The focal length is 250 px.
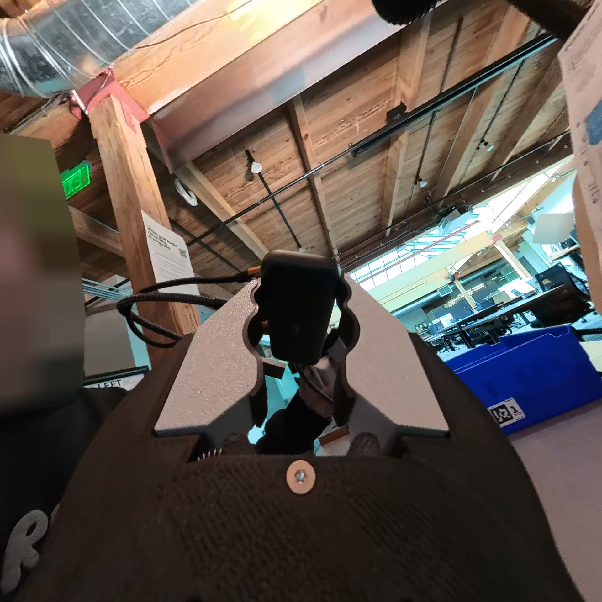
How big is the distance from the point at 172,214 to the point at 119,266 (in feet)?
3.525

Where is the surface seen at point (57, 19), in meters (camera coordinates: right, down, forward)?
(-1.025, -1.184, 1.062)

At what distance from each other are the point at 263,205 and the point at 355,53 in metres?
2.419

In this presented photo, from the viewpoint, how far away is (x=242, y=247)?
434.0 centimetres

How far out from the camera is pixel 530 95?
3944mm

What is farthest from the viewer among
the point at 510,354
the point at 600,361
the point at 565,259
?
the point at 565,259

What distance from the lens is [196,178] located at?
99.53 inches

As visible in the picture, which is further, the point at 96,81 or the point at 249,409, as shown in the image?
the point at 96,81

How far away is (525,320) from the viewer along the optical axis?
3508 mm

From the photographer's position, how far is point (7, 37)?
107.2 centimetres

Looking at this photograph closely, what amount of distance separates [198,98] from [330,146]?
2027 mm

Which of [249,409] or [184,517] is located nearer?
[184,517]

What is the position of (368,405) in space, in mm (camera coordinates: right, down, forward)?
(18, 28, 67)

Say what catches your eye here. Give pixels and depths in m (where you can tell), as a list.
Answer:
- braided cable (156,296)
- black hub (296,306): 0.136 m
- thin cable (312,387)
- blue bin (521,368): 0.373 m
- orange-collared plug (251,272)

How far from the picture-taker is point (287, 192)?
3.637 metres

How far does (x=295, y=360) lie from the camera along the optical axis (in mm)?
161

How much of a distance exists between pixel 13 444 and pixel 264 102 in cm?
177.1

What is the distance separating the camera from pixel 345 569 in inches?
1.54
